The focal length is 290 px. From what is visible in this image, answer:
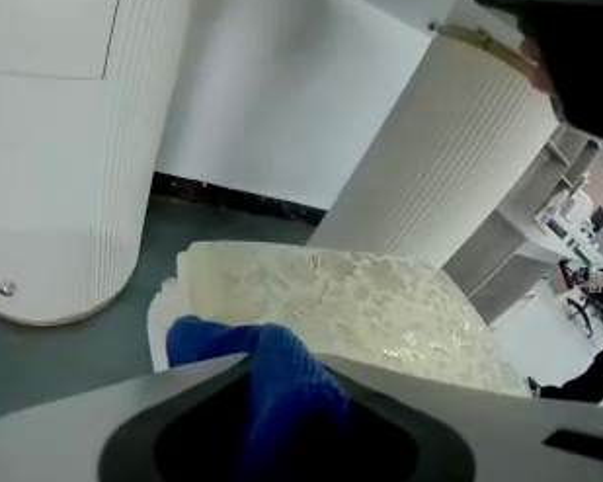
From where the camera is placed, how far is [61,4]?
0.167 m

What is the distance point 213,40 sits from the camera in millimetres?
590

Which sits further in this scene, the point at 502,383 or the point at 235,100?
the point at 235,100

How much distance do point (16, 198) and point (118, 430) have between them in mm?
385

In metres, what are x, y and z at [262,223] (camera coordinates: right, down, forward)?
(-0.129, -0.057, 0.964)

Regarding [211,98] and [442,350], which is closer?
[442,350]

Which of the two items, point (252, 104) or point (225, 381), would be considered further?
point (252, 104)

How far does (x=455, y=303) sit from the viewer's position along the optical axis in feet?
1.044

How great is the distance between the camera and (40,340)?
1.340ft

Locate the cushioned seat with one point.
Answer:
[338,297]

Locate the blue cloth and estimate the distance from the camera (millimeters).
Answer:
(270, 404), 76 millimeters

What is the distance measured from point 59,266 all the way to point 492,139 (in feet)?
2.398

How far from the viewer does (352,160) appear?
99.0 centimetres

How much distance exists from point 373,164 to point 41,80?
1.777ft

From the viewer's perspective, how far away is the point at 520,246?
98.3 cm

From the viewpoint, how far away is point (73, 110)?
24.8cm

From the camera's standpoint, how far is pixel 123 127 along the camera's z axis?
0.327 metres

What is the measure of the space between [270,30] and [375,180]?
46.1 cm

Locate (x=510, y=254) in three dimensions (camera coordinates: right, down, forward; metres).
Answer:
(0.794, 0.066, 1.013)
